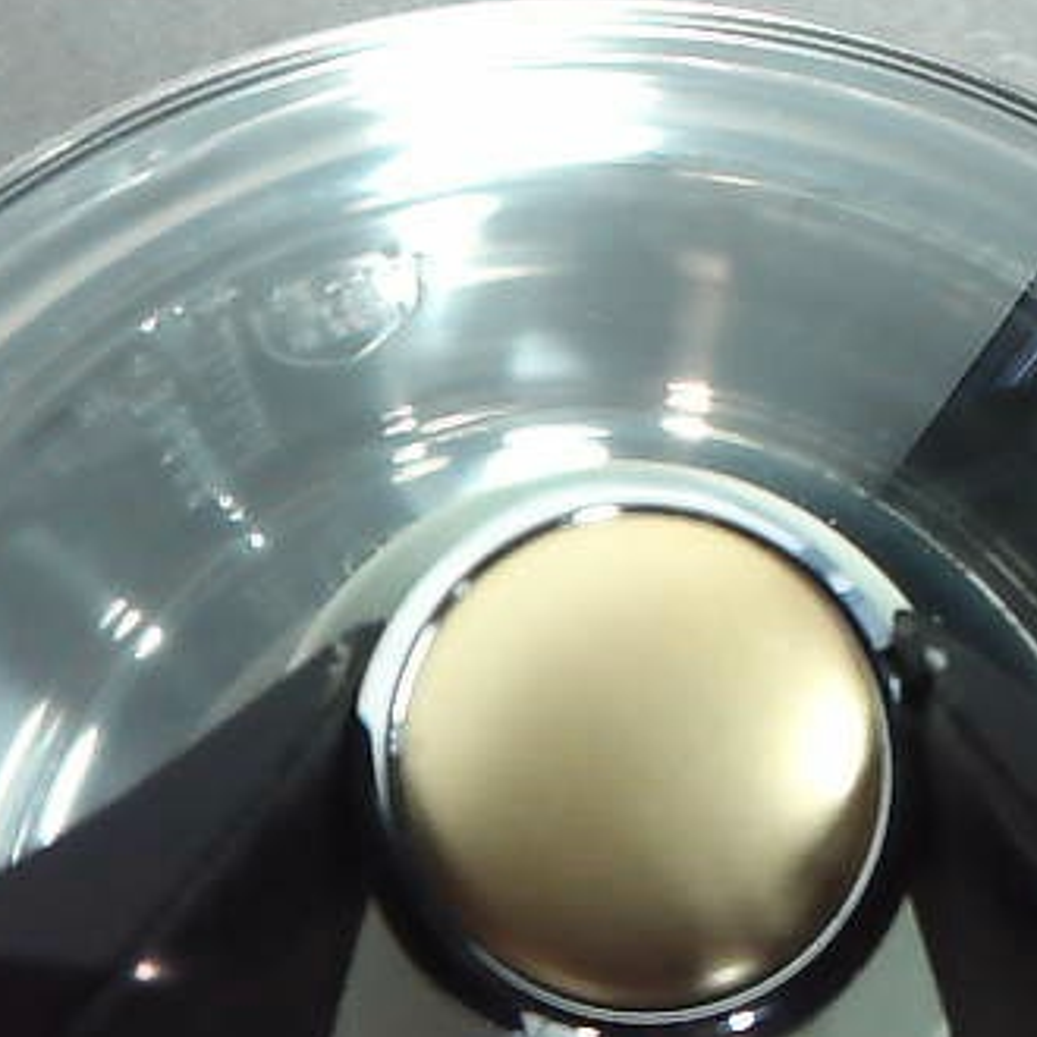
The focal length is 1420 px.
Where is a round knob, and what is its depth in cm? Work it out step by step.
Location: (645, 721)
Edge pixels: (641, 513), (641, 1010)
Size in pixels = 1010 − 513 = 497 px
Actual size ≈ 3.6 cm
Depth = focal length × actual size ÷ size in pixels = 1420 × 3.6 ÷ 497 = 10.3 cm
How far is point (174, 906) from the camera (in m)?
0.087
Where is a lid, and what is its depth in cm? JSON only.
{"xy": [384, 281], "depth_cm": 21.3}
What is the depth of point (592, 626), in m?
0.110
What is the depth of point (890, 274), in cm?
21.4
